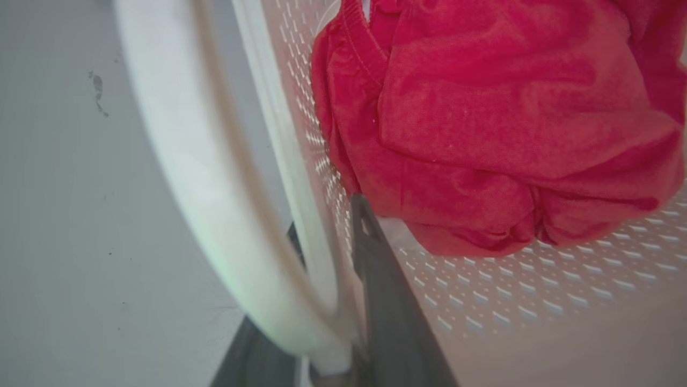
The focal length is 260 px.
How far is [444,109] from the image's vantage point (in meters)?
0.16

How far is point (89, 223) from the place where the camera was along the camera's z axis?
0.27 meters

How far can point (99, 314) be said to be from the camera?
0.884ft

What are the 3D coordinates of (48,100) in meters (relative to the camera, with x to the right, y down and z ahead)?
(-0.323, -0.091, 0.271)

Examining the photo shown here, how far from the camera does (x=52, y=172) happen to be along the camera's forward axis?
273 mm

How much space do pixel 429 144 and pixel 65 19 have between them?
40.3 cm

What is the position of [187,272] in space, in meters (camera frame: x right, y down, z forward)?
(-0.154, 0.088, 0.259)

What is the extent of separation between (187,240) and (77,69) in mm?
222

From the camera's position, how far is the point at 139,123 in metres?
0.26

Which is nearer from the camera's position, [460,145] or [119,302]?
[460,145]

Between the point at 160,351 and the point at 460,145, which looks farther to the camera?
the point at 160,351

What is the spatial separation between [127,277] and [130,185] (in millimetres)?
95

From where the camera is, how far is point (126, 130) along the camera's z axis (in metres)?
0.27

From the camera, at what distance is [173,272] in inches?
10.27

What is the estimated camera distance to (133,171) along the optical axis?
265mm

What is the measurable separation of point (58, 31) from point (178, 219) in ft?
0.83

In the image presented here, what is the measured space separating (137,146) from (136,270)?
0.419ft

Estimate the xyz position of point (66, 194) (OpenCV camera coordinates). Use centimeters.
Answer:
(-29.8, 1.2, 27.2)

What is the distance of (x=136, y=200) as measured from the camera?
0.27 meters

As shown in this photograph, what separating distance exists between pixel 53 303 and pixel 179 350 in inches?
6.41

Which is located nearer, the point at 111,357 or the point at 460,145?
the point at 460,145
